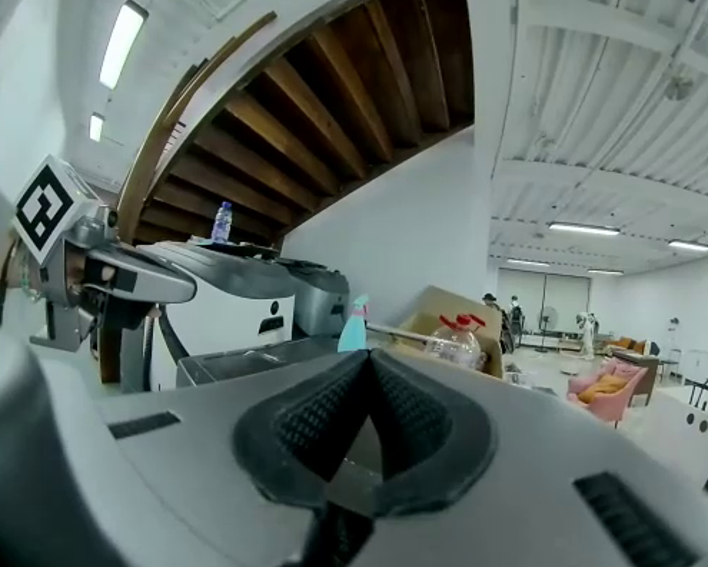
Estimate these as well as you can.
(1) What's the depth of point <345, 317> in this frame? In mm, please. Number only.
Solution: 1545
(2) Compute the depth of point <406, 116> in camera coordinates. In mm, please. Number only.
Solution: 1202
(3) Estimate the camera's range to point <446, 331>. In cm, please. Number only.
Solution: 91.7
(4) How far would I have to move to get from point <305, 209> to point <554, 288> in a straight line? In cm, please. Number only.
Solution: 709.7
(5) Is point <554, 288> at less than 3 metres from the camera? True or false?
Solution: false
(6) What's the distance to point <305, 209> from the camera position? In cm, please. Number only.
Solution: 190.7
